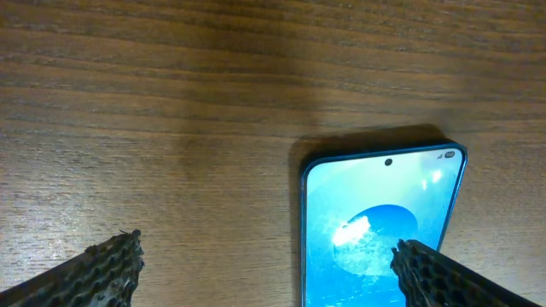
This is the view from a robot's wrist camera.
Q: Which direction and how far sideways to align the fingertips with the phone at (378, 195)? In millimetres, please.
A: 48 millimetres to the right
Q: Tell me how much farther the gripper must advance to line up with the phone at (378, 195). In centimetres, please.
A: 3.3 centimetres
